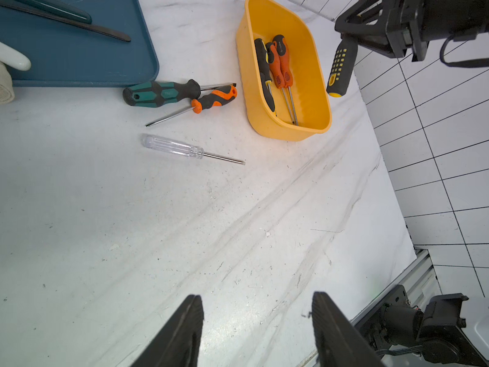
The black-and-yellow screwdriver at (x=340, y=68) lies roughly 253 millimeters from the fingertips.
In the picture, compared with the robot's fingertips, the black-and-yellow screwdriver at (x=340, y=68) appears higher.
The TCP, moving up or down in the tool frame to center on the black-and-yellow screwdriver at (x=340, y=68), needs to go 92 millimeters up.
